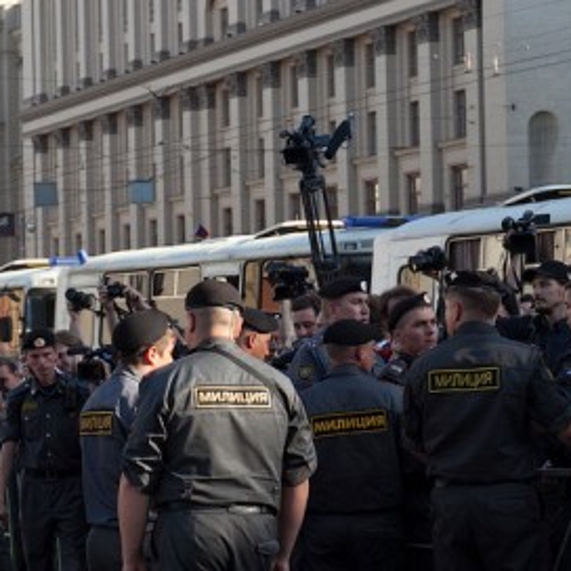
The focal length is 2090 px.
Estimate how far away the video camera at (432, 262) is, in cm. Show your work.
Edge pixels: (408, 262), (449, 262)
Real span ≈ 22.7 cm
Span in the image = 449 − 408 = 41 px
Distance = focal length × real span ÷ span in the image = 2090 × 22.7 ÷ 41 = 1157.1 cm
